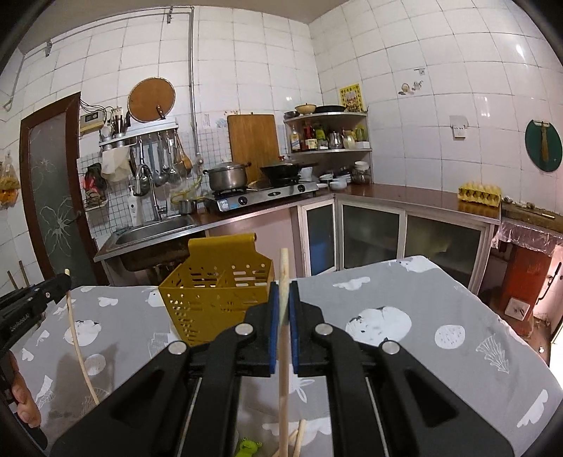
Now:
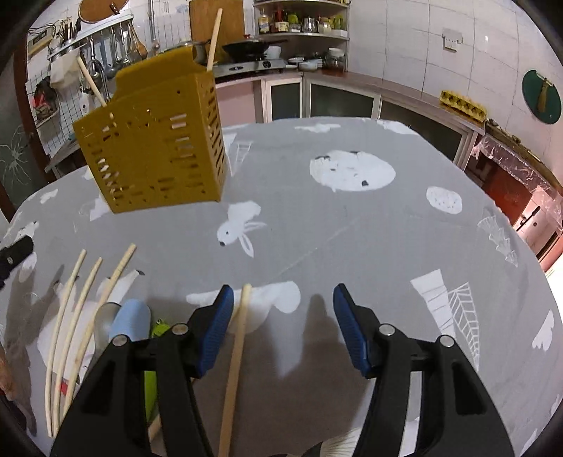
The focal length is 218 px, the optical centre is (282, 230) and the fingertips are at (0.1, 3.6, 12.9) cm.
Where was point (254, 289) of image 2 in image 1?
[307, 422]
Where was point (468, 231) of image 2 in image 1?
[467, 359]
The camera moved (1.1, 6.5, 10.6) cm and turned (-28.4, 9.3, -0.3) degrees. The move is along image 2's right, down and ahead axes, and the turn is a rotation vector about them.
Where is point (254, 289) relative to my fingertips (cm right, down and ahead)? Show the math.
Match in image 1: (307, 422)
Lens distortion: too large to triangulate
Depth by eye ≈ 14.8 cm
Right of the camera ≈ -1.9 cm
Down from the camera ≈ 4.2 cm
From the fingertips = (right, down, depth) - fingertips = (-1.9, 4.2, 14.8) - (0.1, 3.6, 12.9) = (-2.0, 0.6, 1.9) cm
If I closed now, would that point be between the fingertips? no
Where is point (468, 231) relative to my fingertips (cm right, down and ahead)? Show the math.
Match in image 1: (467, 359)
Lens distortion: too large to triangulate
Depth by eye ≈ 17.7 cm
Right of the camera ≈ 20.9 cm
Down from the camera ≈ 0.1 cm
From the fingertips = (right, down, depth) - fingertips = (20.9, 0.1, 17.7) - (0.1, 3.6, 12.9) = (20.8, -3.5, 4.8) cm
If I closed now, would that point be between the fingertips? no
